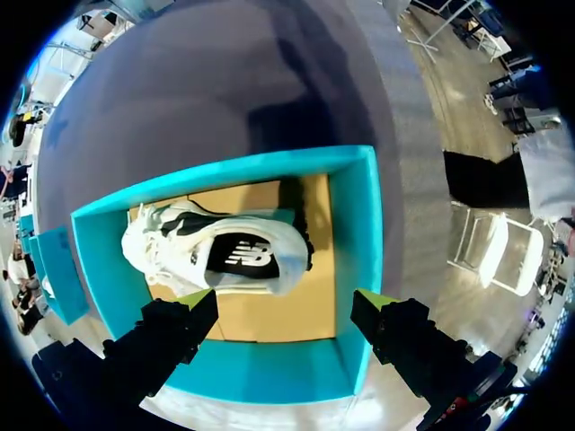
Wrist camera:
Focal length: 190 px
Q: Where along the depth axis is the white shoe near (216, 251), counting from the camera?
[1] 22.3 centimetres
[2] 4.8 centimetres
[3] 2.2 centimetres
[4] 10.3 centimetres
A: 1
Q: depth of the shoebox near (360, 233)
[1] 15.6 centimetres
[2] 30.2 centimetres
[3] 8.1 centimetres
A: 1
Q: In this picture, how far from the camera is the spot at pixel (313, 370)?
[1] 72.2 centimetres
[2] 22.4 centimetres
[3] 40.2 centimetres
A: 2
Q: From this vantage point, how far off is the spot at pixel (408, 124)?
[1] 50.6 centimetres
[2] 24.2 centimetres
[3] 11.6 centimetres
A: 2
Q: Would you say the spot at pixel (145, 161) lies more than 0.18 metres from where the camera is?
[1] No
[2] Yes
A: 2
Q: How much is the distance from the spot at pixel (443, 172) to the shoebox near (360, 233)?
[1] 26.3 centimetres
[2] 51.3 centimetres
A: 1
